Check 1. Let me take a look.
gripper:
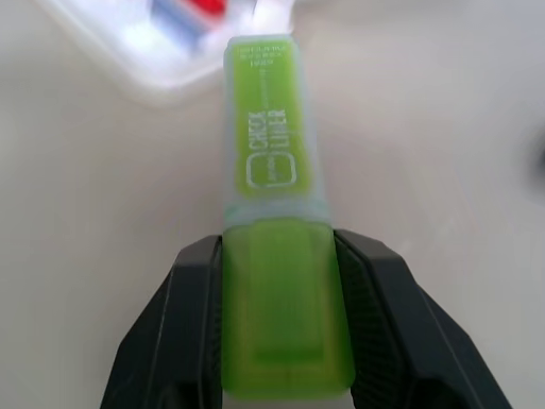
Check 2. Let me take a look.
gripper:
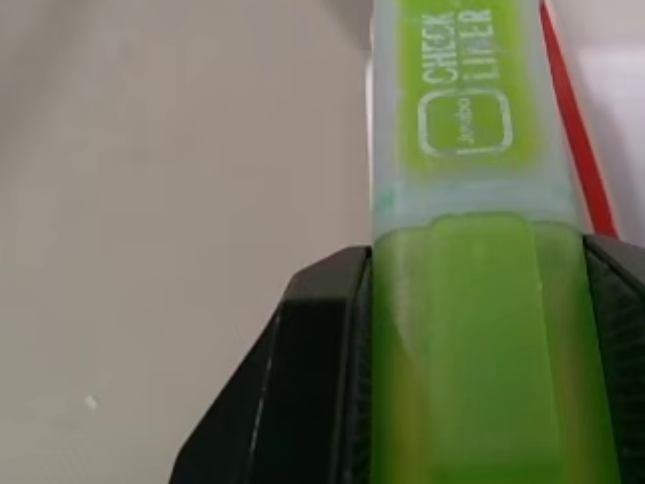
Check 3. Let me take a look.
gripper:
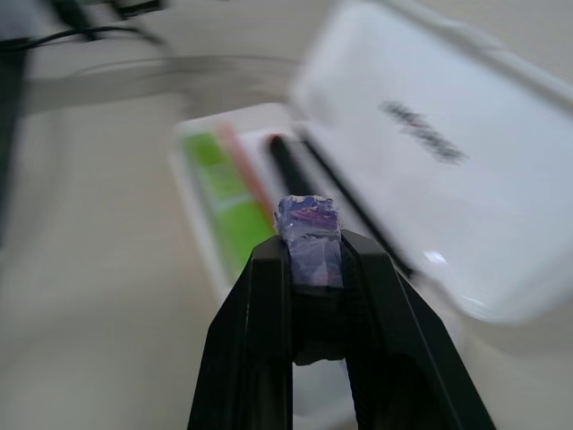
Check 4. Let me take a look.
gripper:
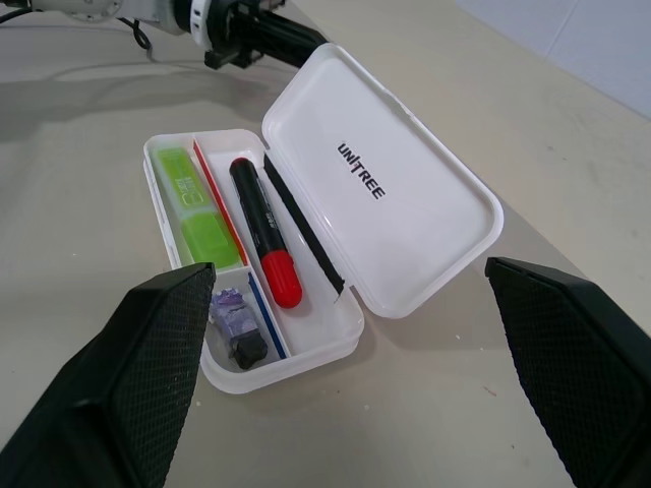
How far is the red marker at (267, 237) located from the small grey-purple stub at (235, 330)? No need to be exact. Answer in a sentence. The red marker at (267, 237) and the small grey-purple stub at (235, 330) are 7 centimeters apart.
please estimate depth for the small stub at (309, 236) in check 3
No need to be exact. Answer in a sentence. The camera's distance to the small stub at (309, 236) in check 3 comes out to 8 centimeters.
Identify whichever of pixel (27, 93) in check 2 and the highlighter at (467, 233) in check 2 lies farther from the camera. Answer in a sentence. Of pixel (27, 93) in check 2 and the highlighter at (467, 233) in check 2, the one sitting further away is pixel (27, 93) in check 2.
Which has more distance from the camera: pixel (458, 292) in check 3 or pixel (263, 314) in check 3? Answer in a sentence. Ranking pixel (263, 314) in check 3 and pixel (458, 292) in check 3 by depth, the farther comes out as pixel (458, 292) in check 3.
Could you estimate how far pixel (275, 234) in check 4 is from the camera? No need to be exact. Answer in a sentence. Along the camera's viewing axis, pixel (275, 234) in check 4 is 27 centimeters out.
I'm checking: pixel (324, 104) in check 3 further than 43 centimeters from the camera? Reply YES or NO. NO
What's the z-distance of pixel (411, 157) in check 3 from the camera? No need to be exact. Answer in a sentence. The range from the camera to pixel (411, 157) in check 3 is 21 centimeters.
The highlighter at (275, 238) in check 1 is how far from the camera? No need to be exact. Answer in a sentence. The z-distance from the camera to the highlighter at (275, 238) in check 1 is 9 centimeters.
